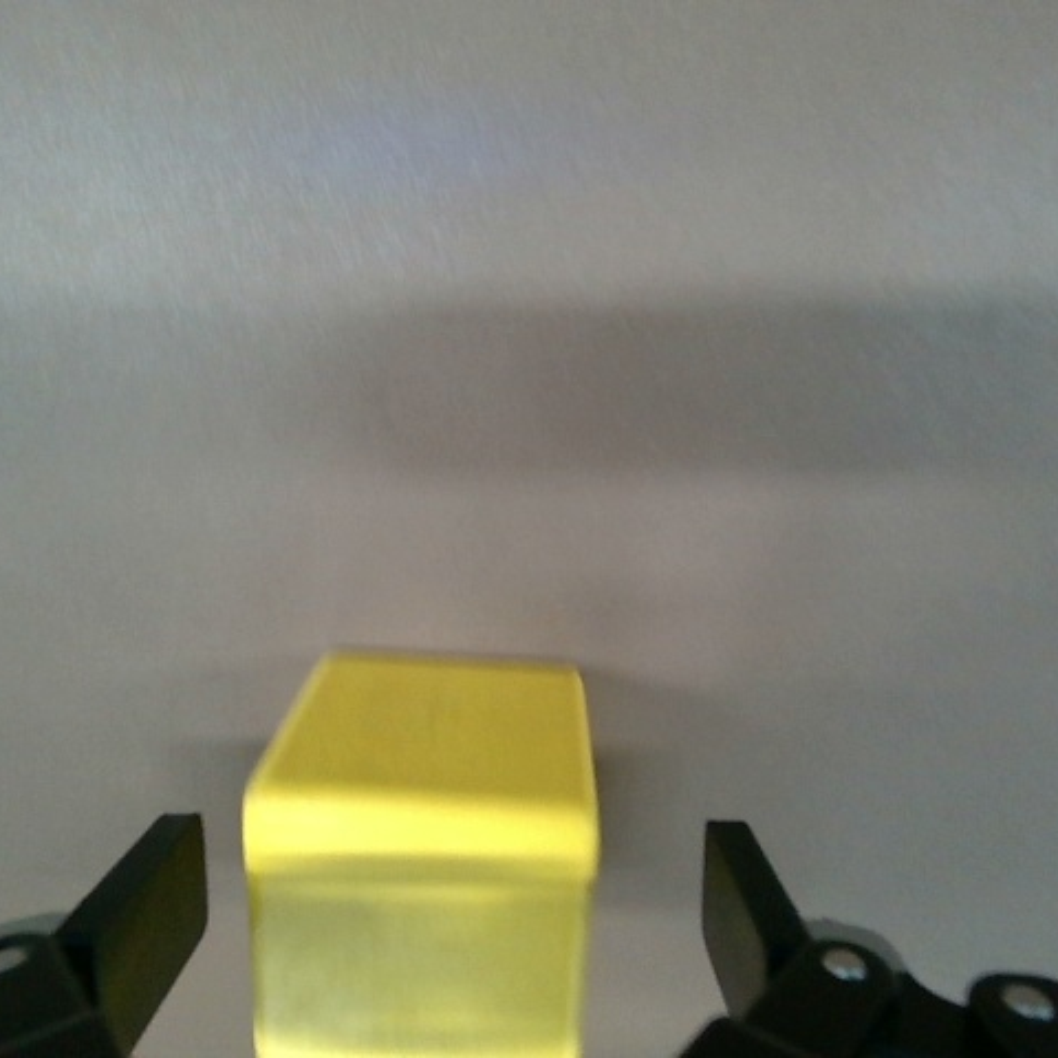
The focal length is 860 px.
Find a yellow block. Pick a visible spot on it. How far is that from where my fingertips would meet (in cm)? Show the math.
Where the fingertips would meet: at (462, 843), depth ≈ 16.4 cm
Yellow block: at (422, 794), depth ≈ 11.9 cm
Forward = object depth - fingertip depth = 11.9 - 16.4 = -4.5 cm
Right of the fingertips ≈ -0.3 cm
Down from the fingertips ≈ -2.3 cm
Distance = √(forward² + right² + down²) = √((-4.5)² + (-0.3)² + (-2.3)²) = 5.1 cm
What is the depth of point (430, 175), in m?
0.138
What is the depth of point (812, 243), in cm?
14.0
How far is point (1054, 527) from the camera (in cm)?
15.2
